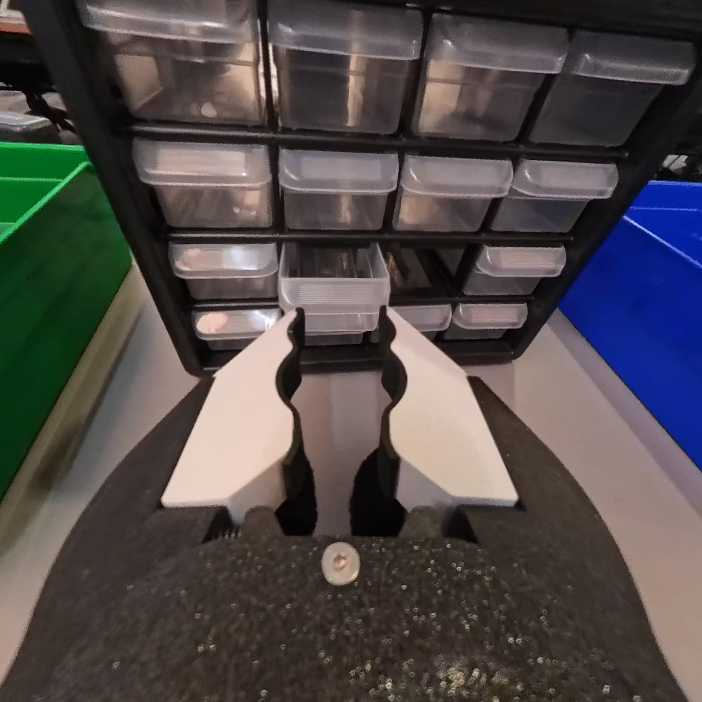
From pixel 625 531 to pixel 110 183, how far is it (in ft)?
1.057

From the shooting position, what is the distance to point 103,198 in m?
0.260

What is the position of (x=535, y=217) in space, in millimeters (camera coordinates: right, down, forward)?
(108, -78, 184)

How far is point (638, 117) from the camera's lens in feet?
0.495

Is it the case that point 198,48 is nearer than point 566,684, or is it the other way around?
point 566,684

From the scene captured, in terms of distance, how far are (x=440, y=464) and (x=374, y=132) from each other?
0.144m

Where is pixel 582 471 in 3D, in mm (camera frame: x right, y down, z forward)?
(154, 80, 215)

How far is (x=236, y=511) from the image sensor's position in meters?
0.063

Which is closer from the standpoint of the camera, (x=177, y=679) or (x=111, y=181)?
(x=177, y=679)

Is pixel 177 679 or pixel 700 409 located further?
pixel 700 409

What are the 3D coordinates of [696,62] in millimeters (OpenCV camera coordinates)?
(143, -119, 130)

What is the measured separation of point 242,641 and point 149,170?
16.0 cm

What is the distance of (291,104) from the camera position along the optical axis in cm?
12.9

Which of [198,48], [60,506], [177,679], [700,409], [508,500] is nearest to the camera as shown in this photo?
[177,679]

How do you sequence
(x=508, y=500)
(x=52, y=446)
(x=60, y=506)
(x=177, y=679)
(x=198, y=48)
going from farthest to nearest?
(x=52, y=446) → (x=60, y=506) → (x=198, y=48) → (x=508, y=500) → (x=177, y=679)

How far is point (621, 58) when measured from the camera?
12.5cm

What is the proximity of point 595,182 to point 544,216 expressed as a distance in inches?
1.05

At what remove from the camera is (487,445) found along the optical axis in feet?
0.245

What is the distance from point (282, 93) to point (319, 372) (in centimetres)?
17.3

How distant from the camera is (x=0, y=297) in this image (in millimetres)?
159

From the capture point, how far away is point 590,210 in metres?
0.182

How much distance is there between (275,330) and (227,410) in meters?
0.041

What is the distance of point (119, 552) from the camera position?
0.054m
